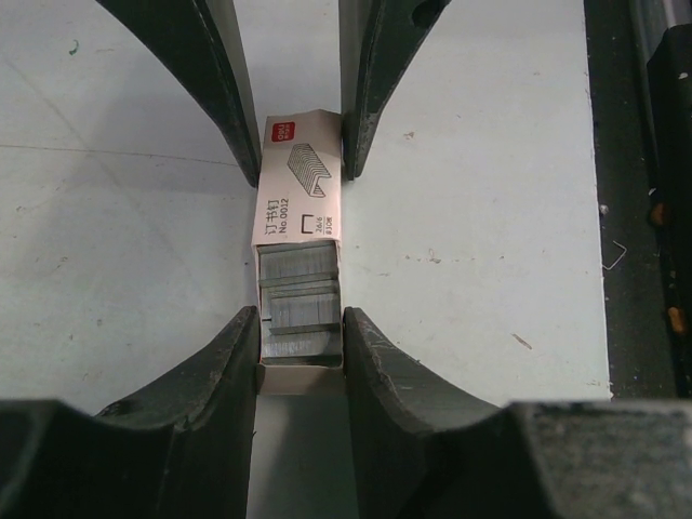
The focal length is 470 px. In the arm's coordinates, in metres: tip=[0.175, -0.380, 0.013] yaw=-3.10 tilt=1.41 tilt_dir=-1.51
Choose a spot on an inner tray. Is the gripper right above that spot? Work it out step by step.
Inner tray: pixel (298, 373)
Spot straight below the gripper: (302, 316)
Error right in the image ≈ -0.001 m
Error up in the image ≈ -0.018 m
Image right, in the arm's axes = (cos(yaw), sin(yaw)) = (cos(-3.10), sin(-3.10)) = (-0.999, -0.042)
Image up, in the arm's axes = (-sin(yaw), cos(yaw)) = (0.042, -0.999)
Move = error right × image right + error up × image up = -0.001 × (-0.999, -0.042) + (-0.018) × (0.042, -0.999) = (0.000, 0.018) m
Target = tip + move = (0.175, -0.380) + (0.000, 0.018) = (0.175, -0.362) m
Length of the move = √(0.000² + 0.018²) = 0.018 m
Lined up (within 0.02 m)? 0.018 < 0.02, so yes
